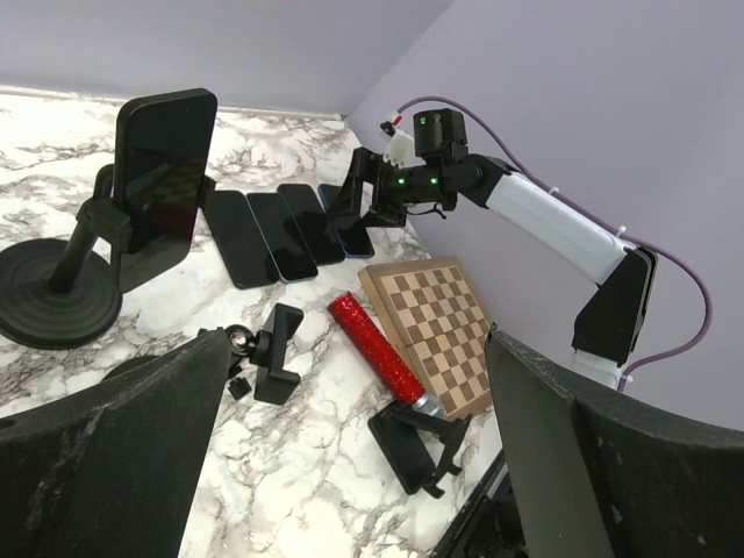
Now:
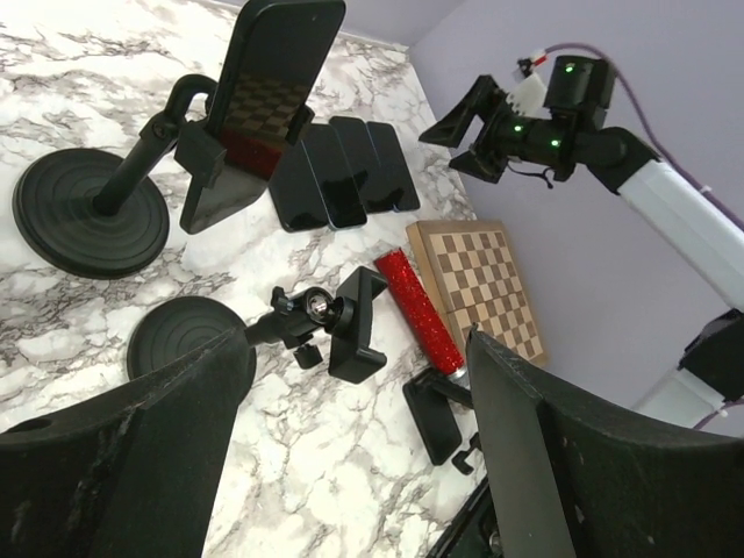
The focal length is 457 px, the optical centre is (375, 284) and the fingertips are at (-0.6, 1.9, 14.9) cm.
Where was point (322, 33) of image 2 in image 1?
[199, 119]
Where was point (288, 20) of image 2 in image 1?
[162, 113]
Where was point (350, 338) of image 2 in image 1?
[267, 364]
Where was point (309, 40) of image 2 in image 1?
[189, 125]
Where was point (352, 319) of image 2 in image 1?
[269, 347]
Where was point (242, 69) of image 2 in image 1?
[132, 153]
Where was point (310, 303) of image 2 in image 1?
[231, 339]
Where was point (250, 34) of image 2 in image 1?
[129, 128]
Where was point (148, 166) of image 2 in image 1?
[89, 245]
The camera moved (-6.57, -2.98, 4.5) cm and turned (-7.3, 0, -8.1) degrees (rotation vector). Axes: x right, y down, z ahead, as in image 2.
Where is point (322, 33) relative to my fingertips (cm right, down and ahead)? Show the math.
In image 1: (199, 119)
Lens distortion: small
Without the rotation = (199, 119) rotated by (7.3, 0, 8.1) degrees = (219, 25)
Parallax in x = 219 - 322 = -103 px
Pixels from centre = 219 - 375 = -156 px
Depth = (focal length × move right - pixels from centre × move ahead) / parallax = (457 × (-6.57) - (-156) × 4.5) / (-103) = (-3002.49 - (-702)) / (-103) = -2300.49 / (-103) = 22.3 cm
Right of the camera ≈ -2.6 cm
Down from the camera ≈ -12.4 cm
From the fingertips = (right, down, depth) - fingertips = (-2.6, -12.4, 22.3) - (-0.6, 1.9, 14.9) = (-2.0, -14.3, 7.4) cm
Between the fingers? no
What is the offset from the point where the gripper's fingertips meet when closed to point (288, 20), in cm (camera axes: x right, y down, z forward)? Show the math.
In image 1: (162, 113)
Lens distortion: small
Without the rotation = (162, 113) rotated by (7.3, 0, 8.1) degrees = (181, 12)
Parallax in x = 181 - 288 = -107 px
Pixels from centre = 181 - 375 = -194 px
Depth = (focal length × move right - pixels from centre × move ahead) / parallax = (457 × (-6.57) - (-194) × 4.5) / (-107) = (-3002.49 - (-873)) / (-107) = -2129.49 / (-107) = 19.9 cm
Right of the camera ≈ -3.8 cm
Down from the camera ≈ -11.7 cm
From the fingertips = (right, down, depth) - fingertips = (-3.8, -11.7, 19.9) - (-0.6, 1.9, 14.9) = (-3.2, -13.6, 5.0) cm
Between the fingers? no
